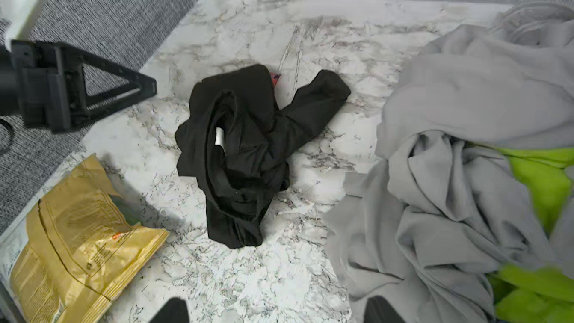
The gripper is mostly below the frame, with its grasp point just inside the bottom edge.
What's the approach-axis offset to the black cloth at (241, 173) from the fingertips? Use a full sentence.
Depth-wise, along the approach, the black cloth at (241, 173) lies in front of the fingers by 24.9 centimetres.
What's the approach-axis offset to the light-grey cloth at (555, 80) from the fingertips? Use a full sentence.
Depth-wise, along the approach, the light-grey cloth at (555, 80) lies in front of the fingers by 18.1 centimetres.
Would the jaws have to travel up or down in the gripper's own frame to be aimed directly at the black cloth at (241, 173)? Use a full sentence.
In the gripper frame, the vertical direction toward the black cloth at (241, 173) is down.
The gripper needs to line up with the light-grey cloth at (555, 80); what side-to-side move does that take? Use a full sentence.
The left-right offset of the light-grey cloth at (555, 80) with respect to the end effector is 24.2 centimetres to the right.
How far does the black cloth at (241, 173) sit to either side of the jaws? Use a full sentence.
The left-right offset of the black cloth at (241, 173) with respect to the end effector is 4.1 centimetres to the left.
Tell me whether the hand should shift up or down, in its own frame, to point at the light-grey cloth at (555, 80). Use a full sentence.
In gripper coordinates, pointing straight at the light-grey cloth at (555, 80) requires the gripper to move up.
